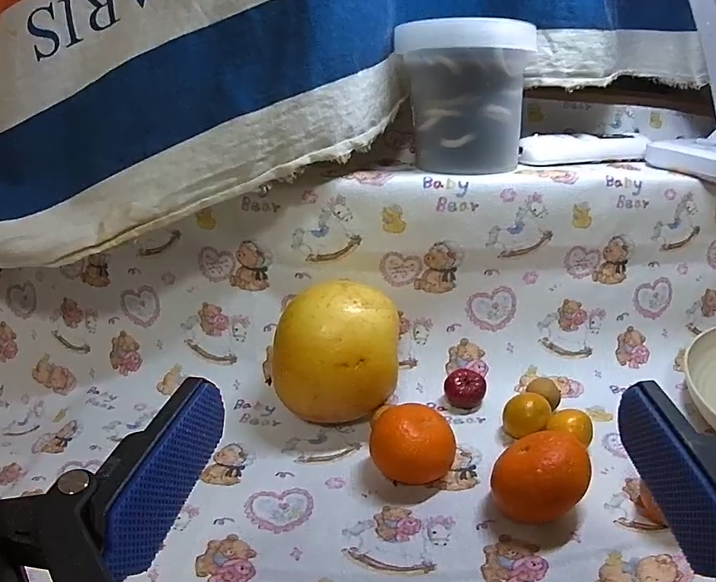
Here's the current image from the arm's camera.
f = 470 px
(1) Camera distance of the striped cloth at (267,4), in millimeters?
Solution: In camera coordinates, the striped cloth at (267,4) has a depth of 239 millimeters.
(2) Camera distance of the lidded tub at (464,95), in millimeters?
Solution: In camera coordinates, the lidded tub at (464,95) has a depth of 285 millimeters.
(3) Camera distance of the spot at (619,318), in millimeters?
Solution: In camera coordinates, the spot at (619,318) has a depth of 317 millimeters.
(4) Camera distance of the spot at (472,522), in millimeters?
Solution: In camera coordinates, the spot at (472,522) has a depth of 208 millimeters.
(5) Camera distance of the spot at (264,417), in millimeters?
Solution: In camera coordinates, the spot at (264,417) has a depth of 305 millimeters.
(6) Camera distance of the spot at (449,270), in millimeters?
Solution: In camera coordinates, the spot at (449,270) has a depth of 318 millimeters.
